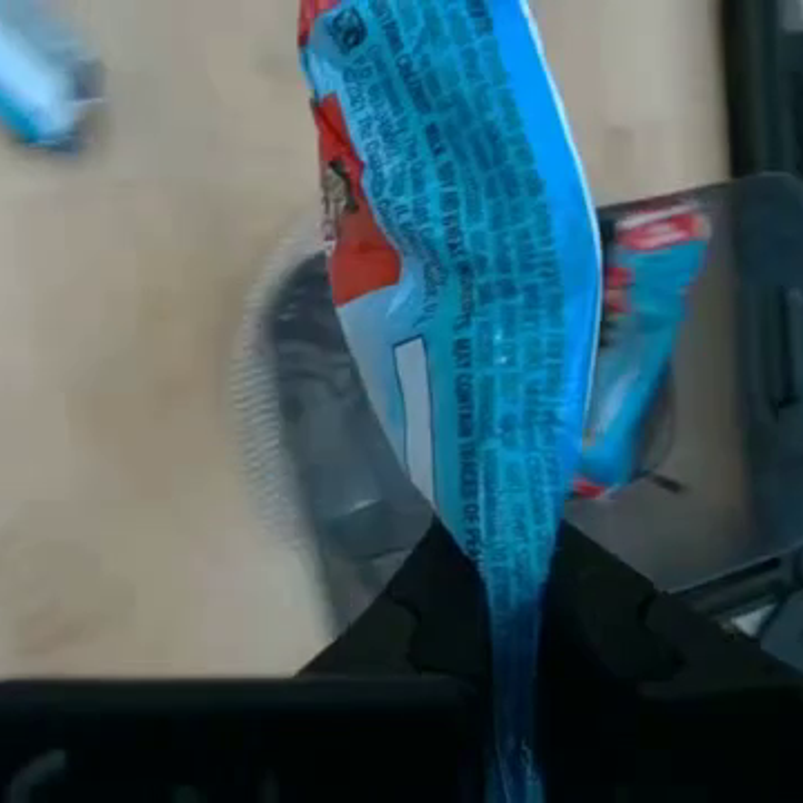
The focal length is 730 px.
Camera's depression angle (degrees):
71
